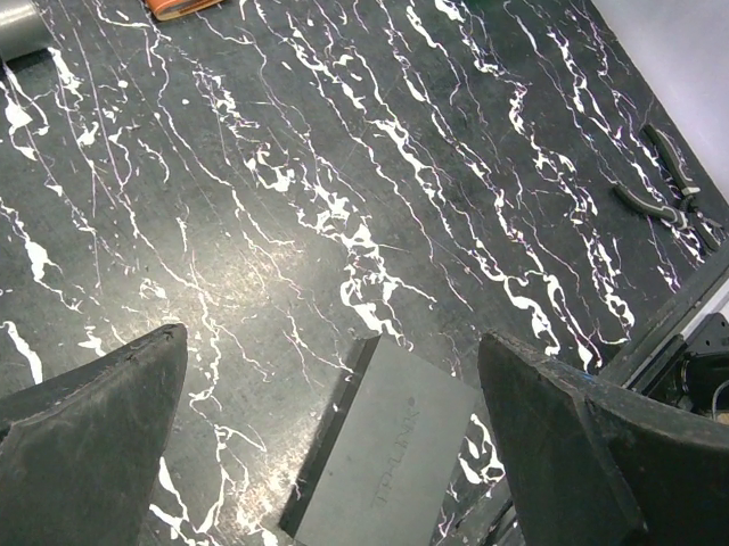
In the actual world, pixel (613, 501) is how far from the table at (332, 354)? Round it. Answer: 32 cm.
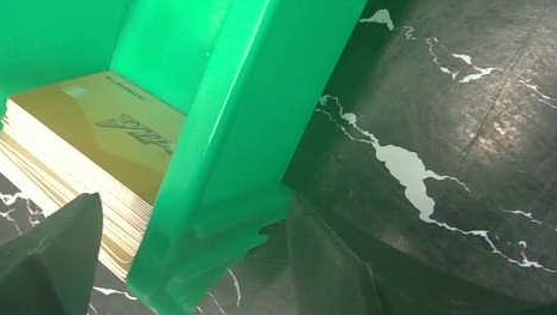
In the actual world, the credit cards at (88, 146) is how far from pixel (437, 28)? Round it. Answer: 12 cm.
